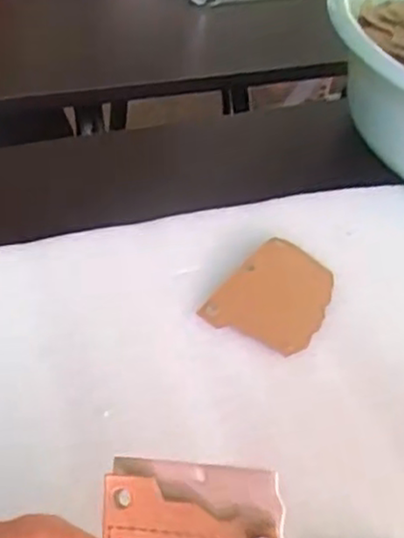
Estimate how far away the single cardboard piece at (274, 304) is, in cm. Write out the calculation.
Edges: (301, 249), (243, 335)
Physical size ~ 5.8 cm
Size in the image = sqrt((301 - 243)**2 + (335 - 249)**2) = 104 px
Focal length ~ 680 px
Depth = focal length * physical size / size in the image = 680 * 5.8 / 104 = 37.9 cm
